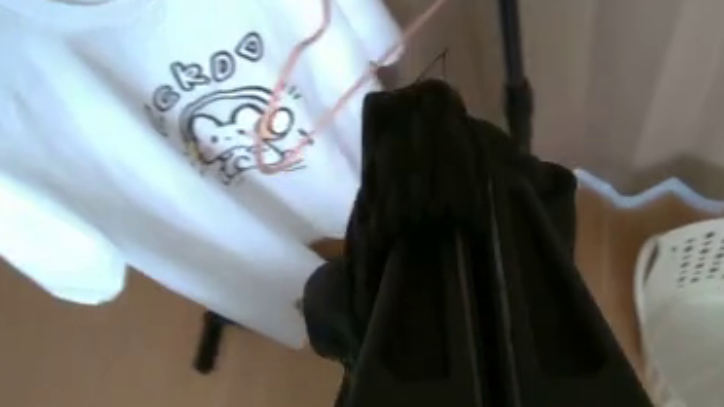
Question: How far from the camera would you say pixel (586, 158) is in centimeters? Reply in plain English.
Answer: 136.9 centimetres or so.

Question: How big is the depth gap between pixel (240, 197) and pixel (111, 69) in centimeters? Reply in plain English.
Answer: Around 24.5 centimetres, I think.

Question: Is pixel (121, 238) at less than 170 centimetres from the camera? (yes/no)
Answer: Yes.

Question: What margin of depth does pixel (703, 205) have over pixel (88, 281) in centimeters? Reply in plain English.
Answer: About 63.0 centimetres.

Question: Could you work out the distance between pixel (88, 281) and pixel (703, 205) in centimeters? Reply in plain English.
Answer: Somewhere around 124.3 centimetres.

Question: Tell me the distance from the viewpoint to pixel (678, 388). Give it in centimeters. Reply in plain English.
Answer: It's 119.6 centimetres away.

